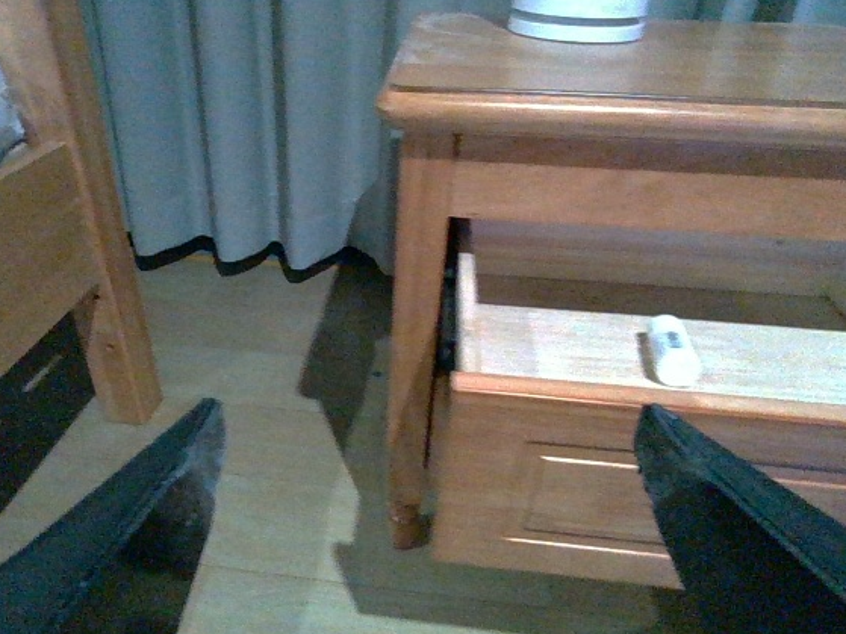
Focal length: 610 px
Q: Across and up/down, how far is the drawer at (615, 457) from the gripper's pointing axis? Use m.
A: 0.126 m right; 0.174 m down
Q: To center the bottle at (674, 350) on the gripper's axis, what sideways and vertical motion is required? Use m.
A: 0.225 m right; 0.198 m down
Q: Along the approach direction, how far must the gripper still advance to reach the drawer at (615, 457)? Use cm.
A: ~16.7 cm
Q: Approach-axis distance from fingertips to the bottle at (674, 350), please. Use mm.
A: ~304 mm
